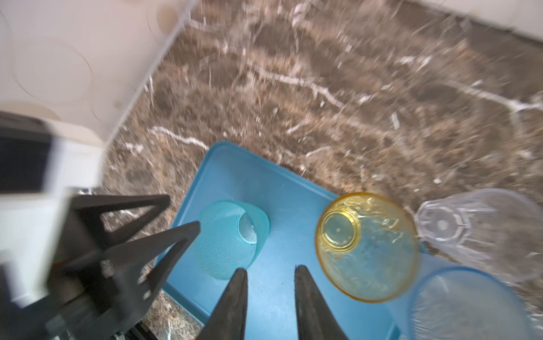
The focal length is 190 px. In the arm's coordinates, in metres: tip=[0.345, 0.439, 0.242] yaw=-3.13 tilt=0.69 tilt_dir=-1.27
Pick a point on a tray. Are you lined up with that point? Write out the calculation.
Tray: at (236, 175)
Going straight down, the gripper lands at: (300, 228)
Gap right in the picture ≈ -0.111 m
Gap up in the picture ≈ 0.084 m
Picture right, in the arm's axes = (cos(yaw), sin(yaw)) = (cos(-3.13), sin(-3.13)) = (-1.000, -0.012)
Picture up, in the arm's axes = (-sin(yaw), cos(yaw)) = (0.012, -1.000)
Move = gap right × picture right + gap up × picture up = -0.111 × (-1.000, -0.012) + 0.084 × (0.012, -1.000) = (0.112, -0.083) m
Target = tip + move = (0.345, 0.439) + (0.112, -0.083) = (0.457, 0.356) m
Length of the move = √(0.112² + (-0.083)²) = 0.139 m
Lined up (within 0.02 m)? 0.139 ≥ 0.02, so no
